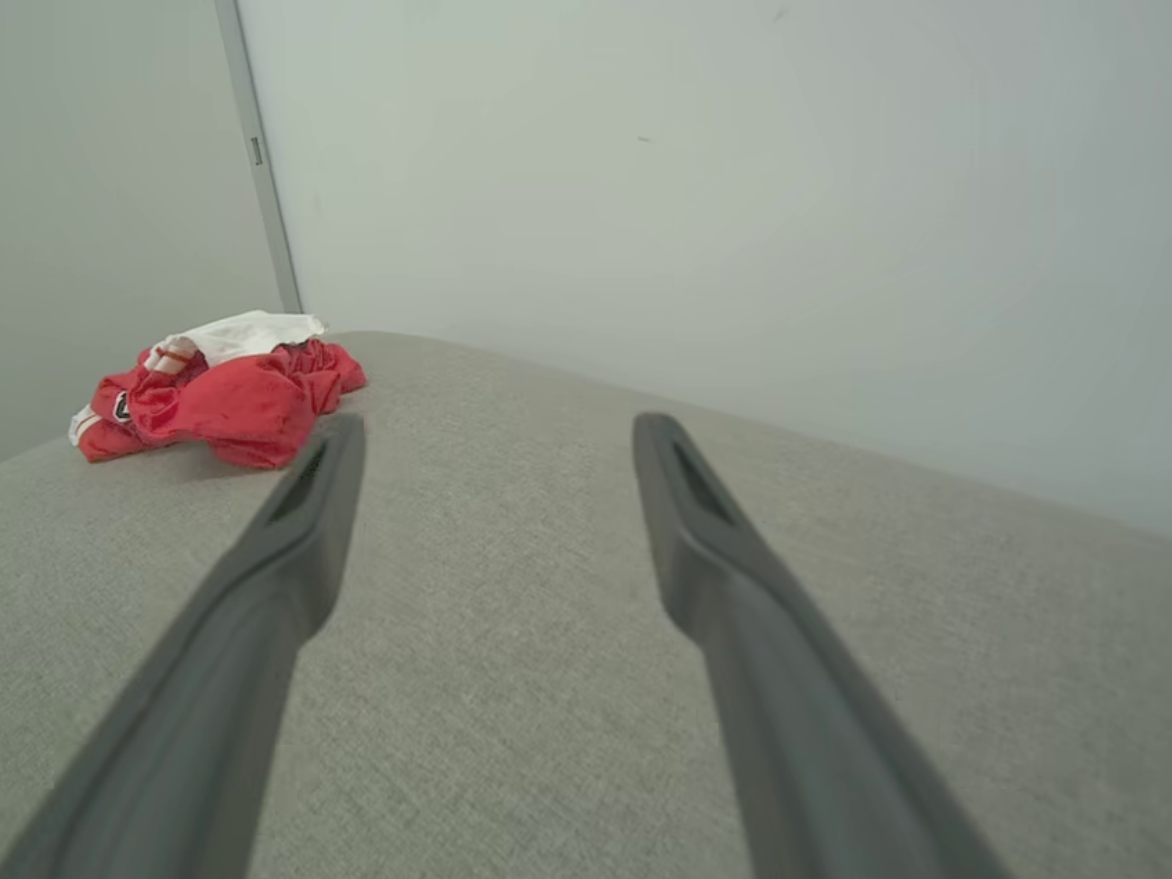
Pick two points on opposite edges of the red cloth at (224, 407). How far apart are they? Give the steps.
True size ≈ 15.5 cm
Endpoints: (97, 416), (338, 400)
Size in pixels = √((338 - 97)² + (416 - 400)²) = 242 px
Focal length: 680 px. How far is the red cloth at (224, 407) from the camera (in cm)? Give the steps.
Distance = focal length · true size / size in pixels = 680 · 15.5 / 242 = 43.6 cm
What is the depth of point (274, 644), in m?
0.07
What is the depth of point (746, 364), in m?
0.60
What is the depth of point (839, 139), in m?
0.49
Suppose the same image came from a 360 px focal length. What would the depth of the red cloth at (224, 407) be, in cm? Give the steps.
Distance = focal length · true size / size in pixels = 360 · 15.5 / 242 = 23.1 cm
